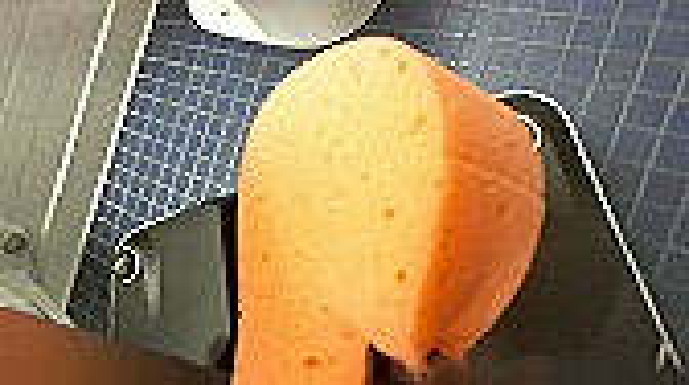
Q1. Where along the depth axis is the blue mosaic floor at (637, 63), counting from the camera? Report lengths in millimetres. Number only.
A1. 530

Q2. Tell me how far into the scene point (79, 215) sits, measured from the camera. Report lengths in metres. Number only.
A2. 0.967

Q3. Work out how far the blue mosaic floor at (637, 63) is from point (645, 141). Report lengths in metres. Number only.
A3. 0.118

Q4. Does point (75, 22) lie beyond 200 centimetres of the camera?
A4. no

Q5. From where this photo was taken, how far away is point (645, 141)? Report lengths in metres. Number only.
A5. 0.523

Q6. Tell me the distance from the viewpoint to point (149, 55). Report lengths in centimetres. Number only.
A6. 97.4

